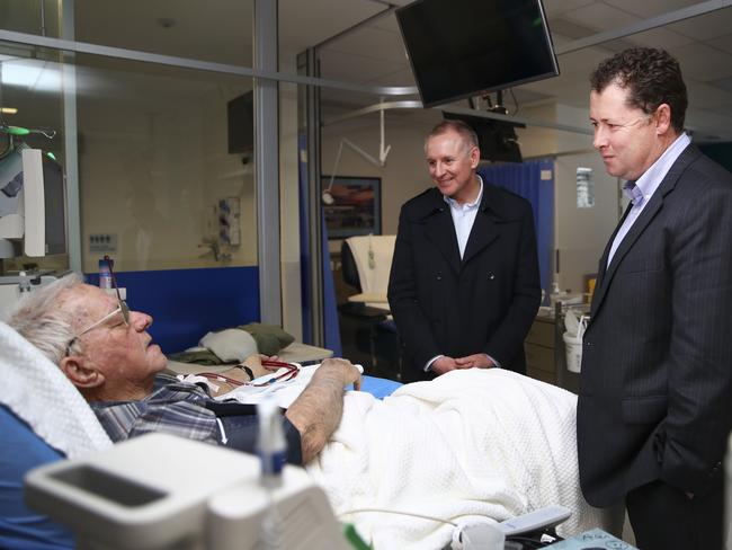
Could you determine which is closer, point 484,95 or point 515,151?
point 484,95

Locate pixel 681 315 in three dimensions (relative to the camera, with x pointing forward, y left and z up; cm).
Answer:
(120, -65, -8)

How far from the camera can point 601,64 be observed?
1.38 metres

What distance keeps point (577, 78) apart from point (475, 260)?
3898 mm

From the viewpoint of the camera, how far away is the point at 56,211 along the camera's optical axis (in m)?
2.39

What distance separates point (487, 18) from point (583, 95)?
153 inches

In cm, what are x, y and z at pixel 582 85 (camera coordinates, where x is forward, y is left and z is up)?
(561, -209, 183)

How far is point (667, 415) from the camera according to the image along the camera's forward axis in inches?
49.8

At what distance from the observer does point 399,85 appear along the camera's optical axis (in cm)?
543

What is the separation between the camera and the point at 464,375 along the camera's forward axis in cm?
166

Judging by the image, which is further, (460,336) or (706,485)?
(460,336)

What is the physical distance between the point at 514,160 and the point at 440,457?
2.77 metres

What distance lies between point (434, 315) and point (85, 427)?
1485mm

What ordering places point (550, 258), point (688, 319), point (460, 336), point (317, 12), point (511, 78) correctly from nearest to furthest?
1. point (688, 319)
2. point (460, 336)
3. point (511, 78)
4. point (317, 12)
5. point (550, 258)

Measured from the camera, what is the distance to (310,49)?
408cm

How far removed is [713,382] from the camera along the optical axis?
119 centimetres

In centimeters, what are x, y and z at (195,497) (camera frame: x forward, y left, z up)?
(51, 15, -19)

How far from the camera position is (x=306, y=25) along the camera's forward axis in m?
3.71

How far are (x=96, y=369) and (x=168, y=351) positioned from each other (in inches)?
63.6

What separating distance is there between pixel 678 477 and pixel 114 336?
4.16 feet

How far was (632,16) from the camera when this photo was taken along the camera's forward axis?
3.94 meters

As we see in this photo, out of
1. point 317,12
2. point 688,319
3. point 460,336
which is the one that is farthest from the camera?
point 317,12
